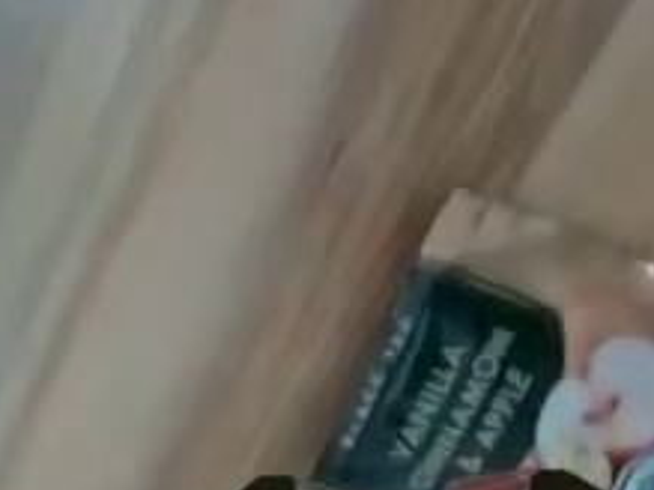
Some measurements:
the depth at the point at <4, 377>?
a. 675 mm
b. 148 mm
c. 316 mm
b.
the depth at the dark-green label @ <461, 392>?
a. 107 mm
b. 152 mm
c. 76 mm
b.
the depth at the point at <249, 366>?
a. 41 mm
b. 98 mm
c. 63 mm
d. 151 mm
d.
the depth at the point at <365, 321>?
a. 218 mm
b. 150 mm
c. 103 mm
b.
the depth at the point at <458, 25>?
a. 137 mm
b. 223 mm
a.
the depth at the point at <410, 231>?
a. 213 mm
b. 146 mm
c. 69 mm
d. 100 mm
b.
